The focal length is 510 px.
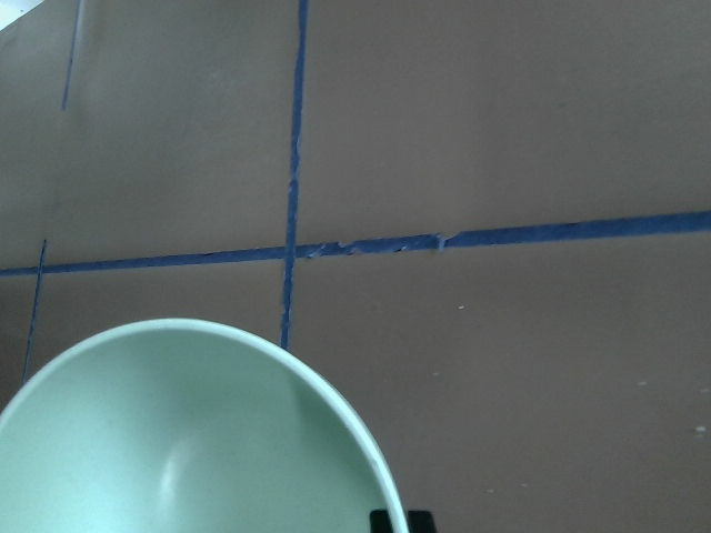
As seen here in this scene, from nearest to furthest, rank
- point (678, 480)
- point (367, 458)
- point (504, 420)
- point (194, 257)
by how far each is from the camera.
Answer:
1. point (367, 458)
2. point (678, 480)
3. point (504, 420)
4. point (194, 257)

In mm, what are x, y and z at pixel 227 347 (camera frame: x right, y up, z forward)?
(-46, -29, 181)

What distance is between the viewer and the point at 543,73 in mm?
303

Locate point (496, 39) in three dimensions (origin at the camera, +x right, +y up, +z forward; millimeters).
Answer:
(88, 143, 325)

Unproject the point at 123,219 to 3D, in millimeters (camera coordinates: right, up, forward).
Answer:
(-243, 47, 535)

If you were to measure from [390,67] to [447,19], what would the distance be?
0.05 m

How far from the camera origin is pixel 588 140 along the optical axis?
283 millimetres

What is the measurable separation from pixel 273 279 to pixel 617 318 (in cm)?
24.3

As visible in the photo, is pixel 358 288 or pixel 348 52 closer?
pixel 358 288

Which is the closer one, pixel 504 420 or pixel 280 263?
pixel 504 420

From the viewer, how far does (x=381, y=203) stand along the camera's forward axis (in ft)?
1.16

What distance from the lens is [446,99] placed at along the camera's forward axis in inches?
13.33

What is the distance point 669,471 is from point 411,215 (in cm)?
19.7

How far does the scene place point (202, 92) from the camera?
489 mm

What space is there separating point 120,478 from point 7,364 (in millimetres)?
564

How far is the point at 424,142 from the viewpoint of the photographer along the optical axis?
34.2 cm

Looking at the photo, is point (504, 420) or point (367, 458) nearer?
point (367, 458)

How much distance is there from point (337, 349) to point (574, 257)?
0.546ft

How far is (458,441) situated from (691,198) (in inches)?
7.02

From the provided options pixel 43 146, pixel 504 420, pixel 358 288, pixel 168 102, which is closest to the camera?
pixel 504 420

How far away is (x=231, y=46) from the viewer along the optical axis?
1.561ft

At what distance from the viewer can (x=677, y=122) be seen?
0.852 feet

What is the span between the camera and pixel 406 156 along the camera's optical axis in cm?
35.0
